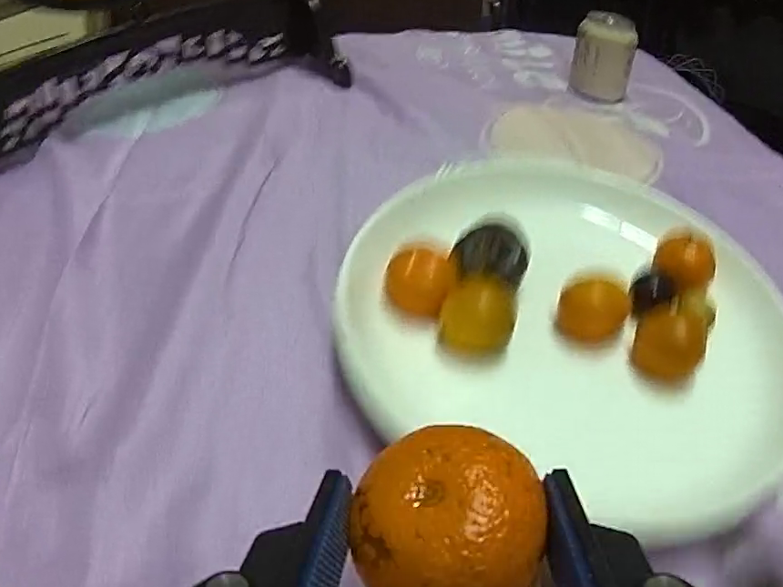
1. Suppose the planner mirrors the frame horizontally. Which side, left or right, holds the white oval plate seen at [663, 462]?
Left
2. If you slide a sheet of paper up over the printed photo from its bottom edge, which of the mandarin seen at [445, 524] or the cherry tomato seen at [421, 273] gets hidden first?
The mandarin
3. Where, left or right, would the white oval plate seen at [663, 462] be in a top-bottom flipped copy of the picture?
Right
